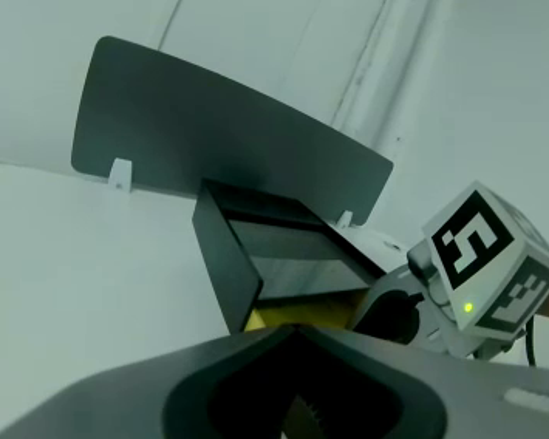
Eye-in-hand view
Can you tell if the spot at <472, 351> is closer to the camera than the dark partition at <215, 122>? Yes
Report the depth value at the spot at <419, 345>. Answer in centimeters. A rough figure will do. 15cm
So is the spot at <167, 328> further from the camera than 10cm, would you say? Yes
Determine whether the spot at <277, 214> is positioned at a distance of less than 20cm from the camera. No
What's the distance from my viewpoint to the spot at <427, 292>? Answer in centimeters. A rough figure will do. 17cm
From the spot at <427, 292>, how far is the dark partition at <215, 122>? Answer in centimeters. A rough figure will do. 42cm
